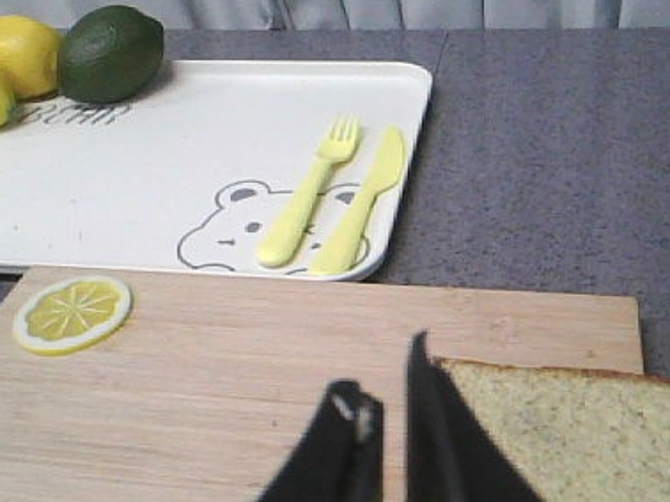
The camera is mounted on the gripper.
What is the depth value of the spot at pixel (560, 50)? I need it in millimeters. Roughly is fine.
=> Roughly 686 millimetres.
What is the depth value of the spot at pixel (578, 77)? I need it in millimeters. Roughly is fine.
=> Roughly 648 millimetres.
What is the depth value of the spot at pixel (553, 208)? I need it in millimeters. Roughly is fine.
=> Roughly 518 millimetres.
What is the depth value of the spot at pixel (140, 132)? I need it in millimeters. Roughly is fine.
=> Roughly 641 millimetres.
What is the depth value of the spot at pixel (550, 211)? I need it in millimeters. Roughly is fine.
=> Roughly 516 millimetres.
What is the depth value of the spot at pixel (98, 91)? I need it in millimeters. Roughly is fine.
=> Roughly 663 millimetres.
